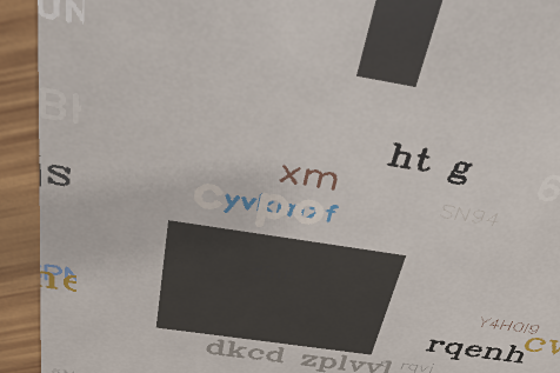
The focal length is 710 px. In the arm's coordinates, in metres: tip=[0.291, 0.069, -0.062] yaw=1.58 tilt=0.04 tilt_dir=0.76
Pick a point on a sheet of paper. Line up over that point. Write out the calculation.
Sheet of paper: pixel (375, 95)
Going straight down, the gripper lands at: (253, 159)
Error right in the image ≈ 0.020 m
Error up in the image ≈ 0.012 m
Image right, in the arm's axes = (cos(yaw), sin(yaw)) = (cos(1.58), sin(1.58)) = (-0.009, 1.000)
Image up, in the arm's axes = (-sin(yaw), cos(yaw)) = (-1.000, -0.009)
Move = error right × image right + error up × image up = 0.020 × (-0.009, 1.000) + 0.012 × (-1.000, -0.009) = (-0.012, 0.020) m
Goal = tip + move = (0.291, 0.069) + (-0.012, 0.020) = (0.279, 0.089) m
Length of the move = √((-0.012)² + 0.020²) = 0.023 m
Lined up already (within 0.02 m)? 0.023 ≥ 0.02, so no
